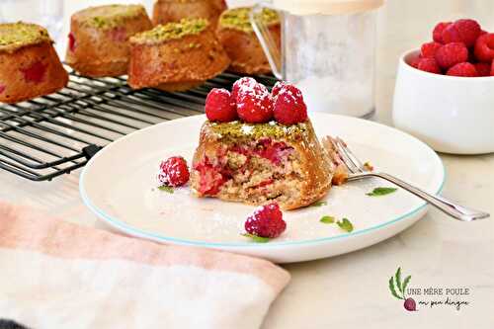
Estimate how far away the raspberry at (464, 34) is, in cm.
86.4
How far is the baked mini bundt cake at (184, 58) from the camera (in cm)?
96.7
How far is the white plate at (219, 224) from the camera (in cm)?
80.3
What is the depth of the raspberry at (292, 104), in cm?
80.2
